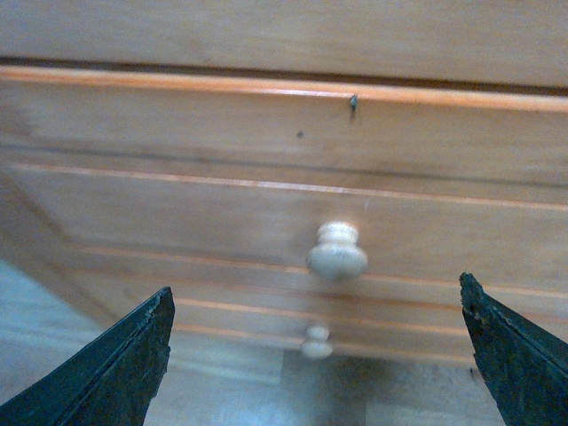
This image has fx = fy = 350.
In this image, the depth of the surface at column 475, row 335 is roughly 0.094 m.
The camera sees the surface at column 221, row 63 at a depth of 0.093 m.
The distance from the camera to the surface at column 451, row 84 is 0.092 m.
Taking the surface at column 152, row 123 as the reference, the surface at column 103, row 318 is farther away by 0.205 m.
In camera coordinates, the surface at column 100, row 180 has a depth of 0.141 m.
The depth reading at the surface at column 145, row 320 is 0.082 m.
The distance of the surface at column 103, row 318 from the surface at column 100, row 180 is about 0.224 m.
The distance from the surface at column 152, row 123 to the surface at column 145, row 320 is 0.063 m.
